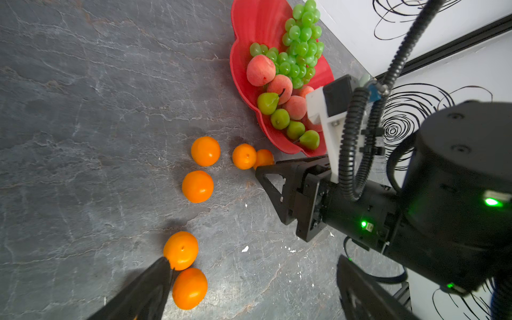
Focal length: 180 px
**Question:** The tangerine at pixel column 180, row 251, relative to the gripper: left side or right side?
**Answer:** left

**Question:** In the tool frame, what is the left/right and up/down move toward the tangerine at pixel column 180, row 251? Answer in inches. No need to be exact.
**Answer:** left 3, then down 2

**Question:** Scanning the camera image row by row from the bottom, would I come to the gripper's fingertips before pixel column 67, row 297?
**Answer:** no

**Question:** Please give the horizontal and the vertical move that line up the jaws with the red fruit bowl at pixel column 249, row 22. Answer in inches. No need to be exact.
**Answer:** left 0, then up 6

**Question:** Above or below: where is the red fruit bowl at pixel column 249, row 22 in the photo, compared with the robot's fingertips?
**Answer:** above

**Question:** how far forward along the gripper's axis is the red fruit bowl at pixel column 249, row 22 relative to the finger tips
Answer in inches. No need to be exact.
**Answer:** 11

